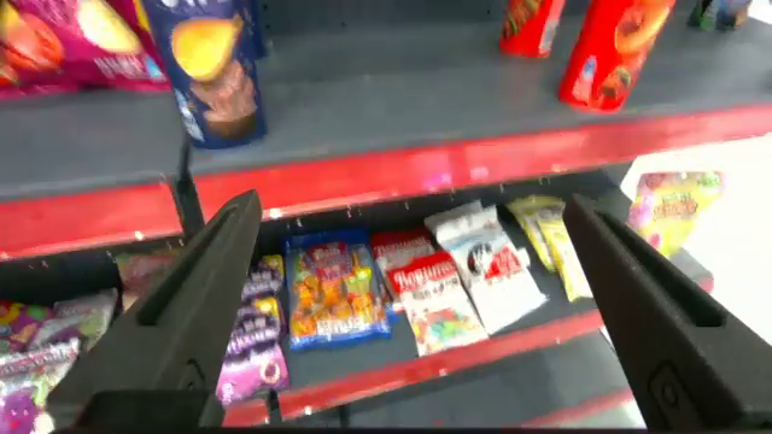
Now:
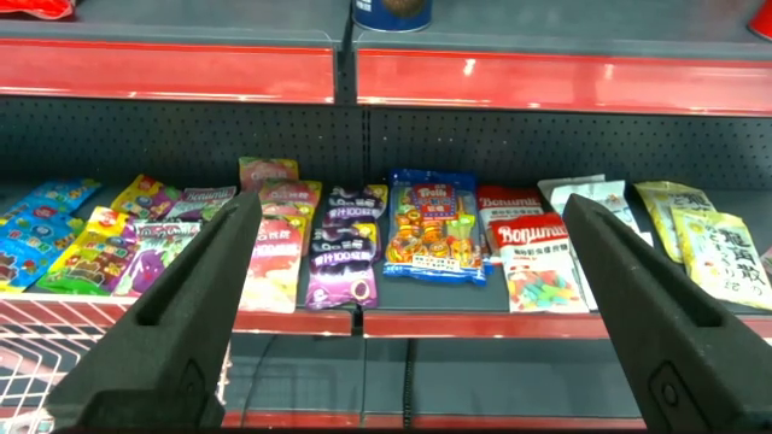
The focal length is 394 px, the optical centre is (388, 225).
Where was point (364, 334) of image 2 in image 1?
[282, 417]
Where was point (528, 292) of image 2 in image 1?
[432, 331]
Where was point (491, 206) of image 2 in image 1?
[385, 253]
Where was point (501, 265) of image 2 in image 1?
[403, 312]
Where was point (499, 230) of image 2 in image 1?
[395, 277]
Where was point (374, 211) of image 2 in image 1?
[272, 283]
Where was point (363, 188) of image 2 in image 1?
[258, 261]
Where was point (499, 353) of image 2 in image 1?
[428, 384]
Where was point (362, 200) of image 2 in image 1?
[258, 274]
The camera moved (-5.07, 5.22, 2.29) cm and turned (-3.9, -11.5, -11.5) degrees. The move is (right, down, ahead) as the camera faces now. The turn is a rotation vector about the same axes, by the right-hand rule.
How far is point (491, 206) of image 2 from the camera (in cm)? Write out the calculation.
In image 1: (385, 253)
Lens distortion: small
Corrected for the turn = (385, 253) rotated by (3.9, 11.5, 11.5) degrees = (461, 233)
Disparity in x = 461 - 491 = -30 px
Pixels from centre = 461 - 388 = 73 px
Depth = (focal length * move right - pixels from centre * move ahead) / disparity = (394 * (-5.07) - 73 * 2.29) / (-30) = (-1997.58 - 167.17) / (-30) = -2164.75 / (-30) = 72.2 cm
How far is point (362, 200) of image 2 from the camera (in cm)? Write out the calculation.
In image 1: (258, 274)
Lens distortion: small
Corrected for the turn = (258, 274) rotated by (3.9, 11.5, 11.5) degrees = (337, 228)
Disparity in y = 228 - 200 = 28 px
Pixels from centre = 228 - 225 = 3 px
Depth = (focal length * move down - pixels from centre * move ahead) / disparity = (394 * 5.22 - 3 * 2.29) / 28 = (2056.68 - 6.87) / 28 = 2049.81 / 28 = 73.2 cm
